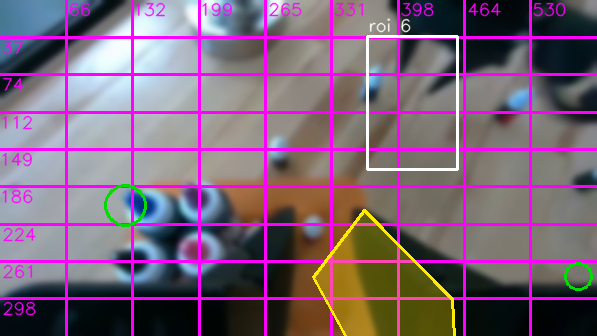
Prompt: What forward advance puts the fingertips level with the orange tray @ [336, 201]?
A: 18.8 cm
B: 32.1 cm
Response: A

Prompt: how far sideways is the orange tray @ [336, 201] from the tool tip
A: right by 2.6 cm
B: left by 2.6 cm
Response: A

